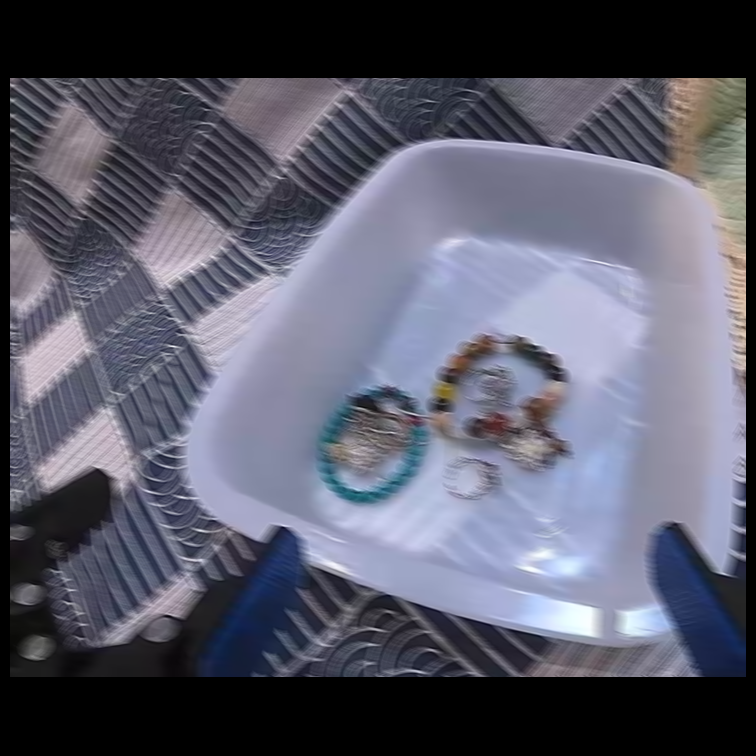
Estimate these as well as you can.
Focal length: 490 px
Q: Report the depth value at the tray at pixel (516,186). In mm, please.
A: 306 millimetres
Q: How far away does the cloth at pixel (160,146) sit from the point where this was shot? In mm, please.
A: 344 millimetres
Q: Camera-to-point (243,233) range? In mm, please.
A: 381 millimetres
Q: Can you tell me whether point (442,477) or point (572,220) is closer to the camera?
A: Point (442,477)
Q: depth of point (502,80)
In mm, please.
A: 292 millimetres
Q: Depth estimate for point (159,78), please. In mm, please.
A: 306 millimetres
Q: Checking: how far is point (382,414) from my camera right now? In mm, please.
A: 255 millimetres
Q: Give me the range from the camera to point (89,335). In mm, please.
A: 357 millimetres
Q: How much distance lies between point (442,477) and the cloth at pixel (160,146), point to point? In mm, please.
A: 340 millimetres
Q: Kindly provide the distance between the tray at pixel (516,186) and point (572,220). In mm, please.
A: 45 millimetres
